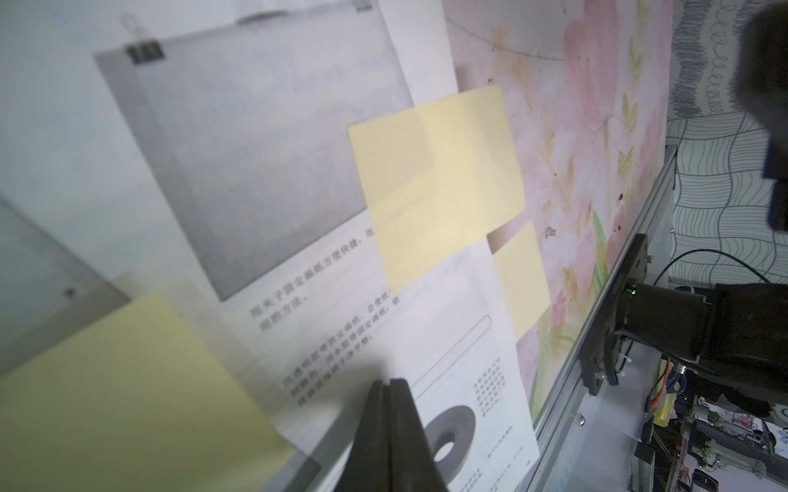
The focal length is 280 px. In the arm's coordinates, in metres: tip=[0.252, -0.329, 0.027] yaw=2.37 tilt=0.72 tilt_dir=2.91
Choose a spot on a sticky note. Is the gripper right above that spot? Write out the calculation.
Sticky note: at (436, 158)
Going straight down, the gripper lands at: (390, 396)
Offset right in the picture: about 0.024 m
Offset up in the picture: about 0.077 m
Picture right, in the arm's axes = (cos(yaw), sin(yaw)) = (cos(2.37), sin(2.37)) = (-0.717, 0.697)
Picture up, in the arm's axes = (-sin(yaw), cos(yaw)) = (-0.697, -0.717)
Move = offset right * picture right + offset up * picture up = 0.024 * (-0.717, 0.697) + 0.077 * (-0.697, -0.717) = (-0.071, -0.038) m
New position = tip + move = (0.252, -0.329) + (-0.071, -0.038) = (0.181, -0.367) m
Length of the move = sqrt((-0.071)^2 + (-0.038)^2) = 0.081 m
Lined up (within 0.02 m)? 0.081 >= 0.02, so no
